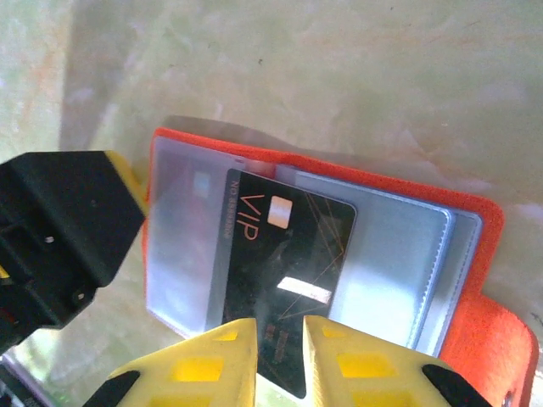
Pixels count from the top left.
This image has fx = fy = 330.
1. If each half of the frame held a separate inventory, which half's inventory, left or right, would contain the orange-red card holder at pixel [502, 333]? Return JSON.
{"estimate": "right"}
2. If you had to point to where the orange-red card holder at pixel [502, 333] isn't, would you point right or left of centre? Return JSON.
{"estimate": "left"}
